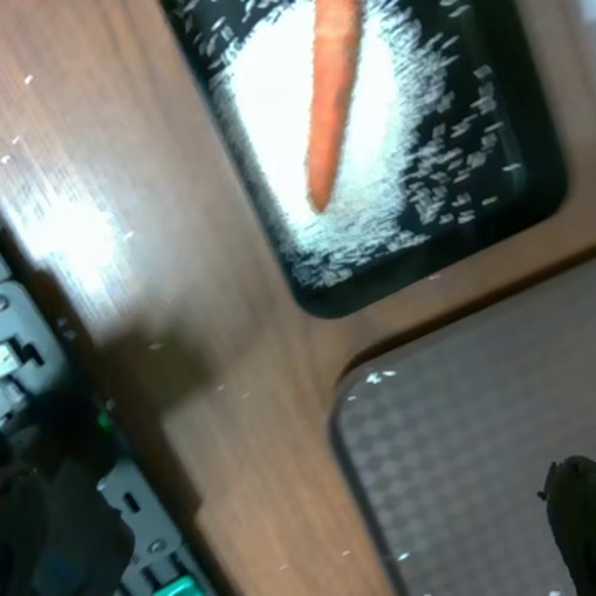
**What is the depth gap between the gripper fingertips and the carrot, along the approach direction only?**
Around 25.4 cm

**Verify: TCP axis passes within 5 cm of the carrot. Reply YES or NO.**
YES

